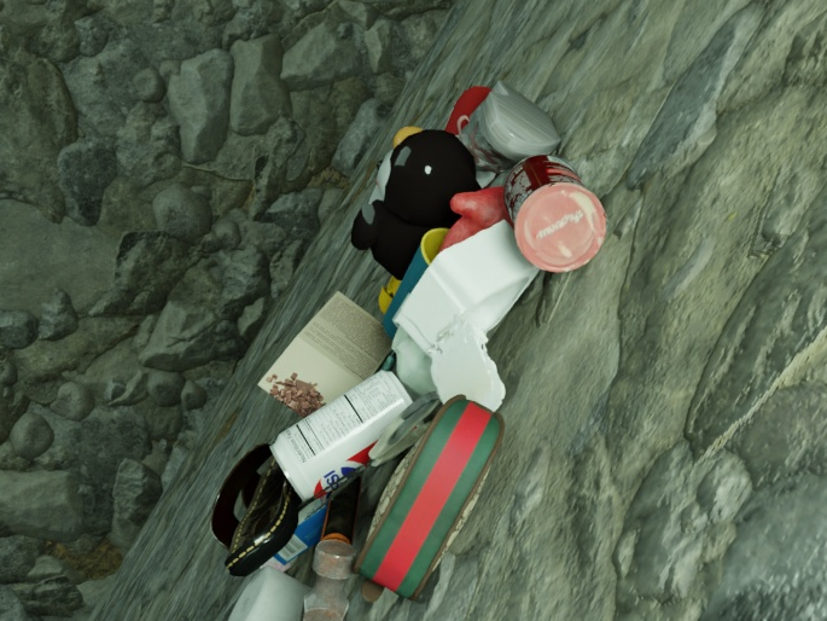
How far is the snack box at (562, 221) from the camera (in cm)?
90.9
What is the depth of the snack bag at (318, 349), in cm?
127.7
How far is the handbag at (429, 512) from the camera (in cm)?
84.0
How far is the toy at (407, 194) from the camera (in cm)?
117.5
